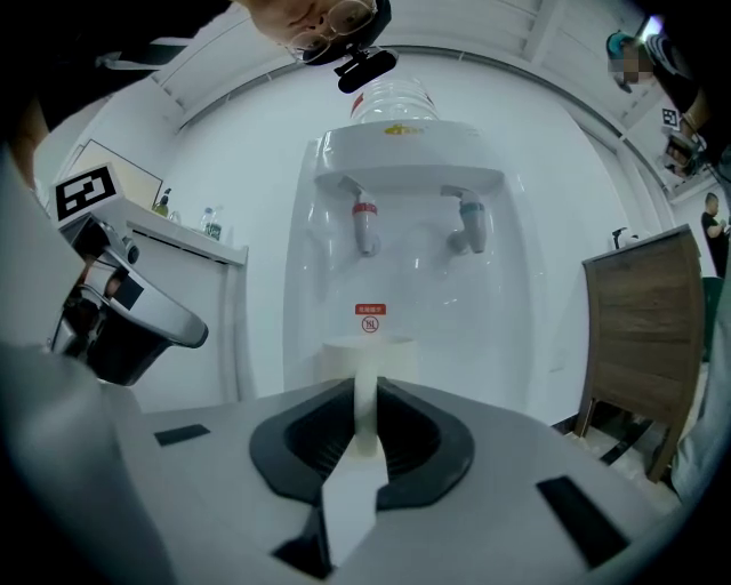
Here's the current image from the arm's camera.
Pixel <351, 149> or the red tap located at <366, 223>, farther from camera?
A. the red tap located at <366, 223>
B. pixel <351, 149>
B. pixel <351, 149>
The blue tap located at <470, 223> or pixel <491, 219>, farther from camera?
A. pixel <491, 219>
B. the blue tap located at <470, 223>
A. pixel <491, 219>
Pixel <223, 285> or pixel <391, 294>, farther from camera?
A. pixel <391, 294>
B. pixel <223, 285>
B. pixel <223, 285>
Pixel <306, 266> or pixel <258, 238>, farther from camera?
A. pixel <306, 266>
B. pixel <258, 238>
B. pixel <258, 238>
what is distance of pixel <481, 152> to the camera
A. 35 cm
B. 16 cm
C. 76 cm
B. 16 cm
